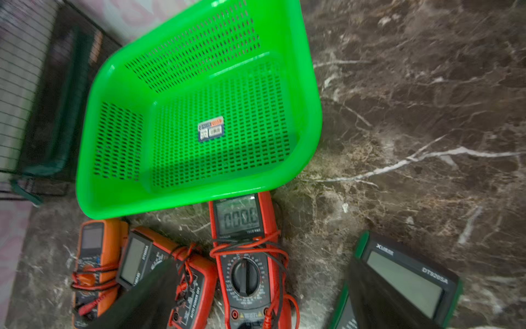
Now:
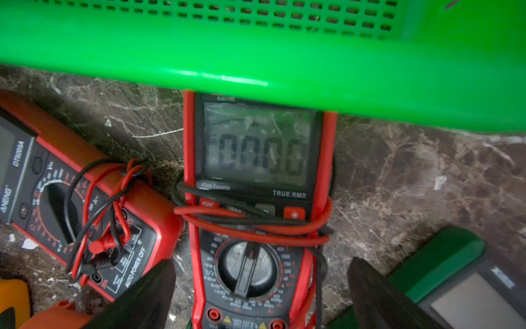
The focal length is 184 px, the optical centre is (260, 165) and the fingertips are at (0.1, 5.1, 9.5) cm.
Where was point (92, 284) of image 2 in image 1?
[173, 322]
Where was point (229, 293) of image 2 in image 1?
[239, 295]
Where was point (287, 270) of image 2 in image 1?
[262, 272]
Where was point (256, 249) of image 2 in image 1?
[245, 262]
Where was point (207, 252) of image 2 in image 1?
[226, 273]
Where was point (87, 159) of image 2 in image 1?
[172, 246]
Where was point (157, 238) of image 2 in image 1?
[205, 279]
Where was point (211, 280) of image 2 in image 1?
[230, 290]
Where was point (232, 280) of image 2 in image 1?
[239, 286]
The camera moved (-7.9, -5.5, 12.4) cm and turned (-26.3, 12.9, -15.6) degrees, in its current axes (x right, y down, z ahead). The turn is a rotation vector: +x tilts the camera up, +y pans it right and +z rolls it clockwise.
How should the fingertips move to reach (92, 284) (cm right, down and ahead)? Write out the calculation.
In image 1: (173, 322)
Lens distortion: small
Corrected for the turn = (173, 322) rotated by (26.3, -12.9, 15.6) degrees = (115, 194)
Parallax in y = 194 - 284 = -90 px
Pixels from centre = 194 - 165 = 29 px
Depth = (focal length * move down - pixels from centre * move ahead) / parallax = (184 * (-5.5) - 29 * 12.4) / (-90) = (-1012 - 359.6) / (-90) = -1371.6 / (-90) = 15.2 cm
Right of the camera ≈ -14.0 cm
Down from the camera ≈ 9.2 cm
From the fingertips = (right, down, depth) - fingertips = (-14.0, 9.2, 15.2) - (0.1, 5.1, 9.5) = (-14.1, 4.1, 5.7) cm
Would closing now pinch that exact spot? no
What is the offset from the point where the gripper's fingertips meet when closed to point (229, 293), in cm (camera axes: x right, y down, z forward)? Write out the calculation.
In image 1: (239, 295)
Lens distortion: small
Corrected for the turn = (239, 295) rotated by (26.3, -12.9, 15.6) degrees = (182, 185)
Parallax in y = 185 - 293 = -108 px
Pixels from centre = 185 - 165 = 20 px
Depth = (focal length * move down - pixels from centre * move ahead) / parallax = (184 * (-5.5) - 20 * 12.4) / (-108) = (-1012 - 248) / (-108) = -1260 / (-108) = 11.7 cm
Right of the camera ≈ -2.0 cm
Down from the camera ≈ 7.6 cm
From the fingertips = (right, down, depth) - fingertips = (-2.0, 7.6, 11.7) - (0.1, 5.1, 9.5) = (-2.1, 2.5, 2.2) cm
Would closing now pinch that exact spot? no
